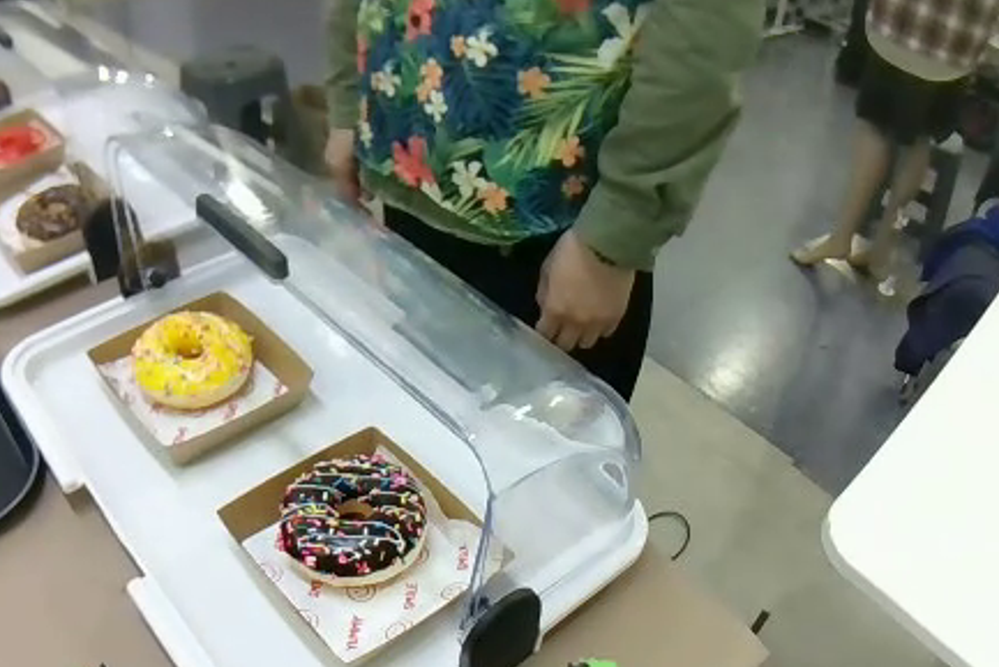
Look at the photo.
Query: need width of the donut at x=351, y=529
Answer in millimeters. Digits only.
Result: 90
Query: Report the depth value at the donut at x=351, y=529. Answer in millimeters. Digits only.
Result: 507
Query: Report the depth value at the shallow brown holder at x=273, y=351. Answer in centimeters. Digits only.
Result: 64.1
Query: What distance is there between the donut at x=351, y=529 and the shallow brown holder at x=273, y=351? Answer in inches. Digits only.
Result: 7.6
